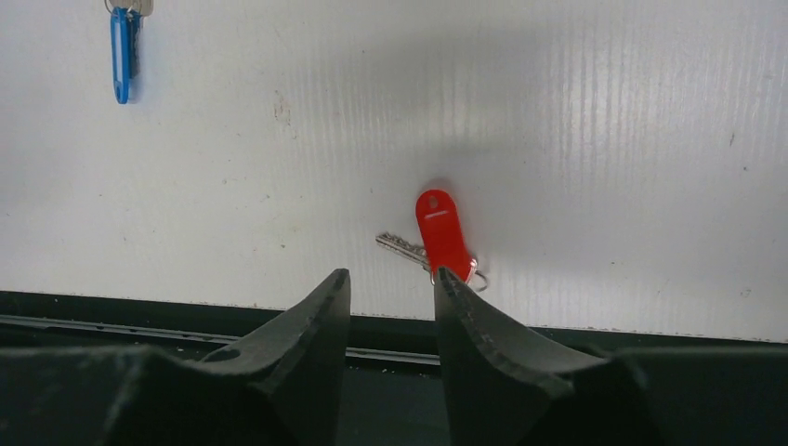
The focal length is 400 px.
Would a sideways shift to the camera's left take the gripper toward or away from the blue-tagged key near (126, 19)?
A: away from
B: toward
B
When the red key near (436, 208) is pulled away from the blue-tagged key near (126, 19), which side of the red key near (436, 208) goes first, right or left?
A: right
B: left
A
